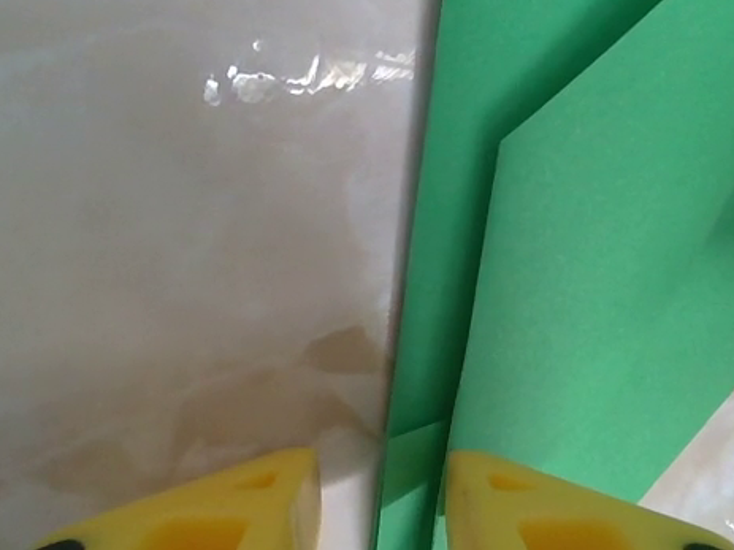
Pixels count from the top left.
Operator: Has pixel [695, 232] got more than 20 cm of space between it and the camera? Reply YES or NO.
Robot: NO.
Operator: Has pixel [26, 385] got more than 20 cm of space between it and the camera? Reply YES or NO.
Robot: NO.
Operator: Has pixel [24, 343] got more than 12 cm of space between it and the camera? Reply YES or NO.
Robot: NO.
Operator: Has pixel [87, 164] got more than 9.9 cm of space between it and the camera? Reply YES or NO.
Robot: NO.
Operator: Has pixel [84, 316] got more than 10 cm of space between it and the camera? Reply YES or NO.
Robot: NO.
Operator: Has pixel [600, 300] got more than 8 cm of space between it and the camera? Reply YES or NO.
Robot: YES.
